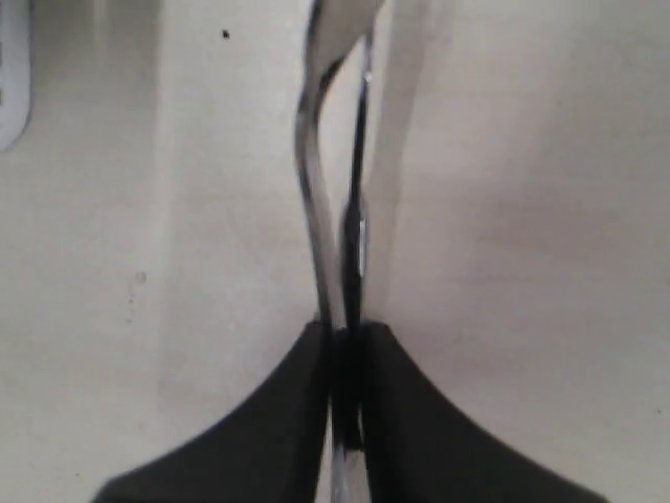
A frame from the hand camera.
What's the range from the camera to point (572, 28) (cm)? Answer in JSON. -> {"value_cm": 9.2}
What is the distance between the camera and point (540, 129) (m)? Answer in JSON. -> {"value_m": 0.099}
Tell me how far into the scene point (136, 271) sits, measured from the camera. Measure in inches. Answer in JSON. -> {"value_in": 4.9}
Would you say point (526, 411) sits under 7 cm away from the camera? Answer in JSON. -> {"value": false}
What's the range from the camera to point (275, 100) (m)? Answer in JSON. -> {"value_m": 0.106}
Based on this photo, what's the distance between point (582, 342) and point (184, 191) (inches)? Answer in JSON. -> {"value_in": 3.6}
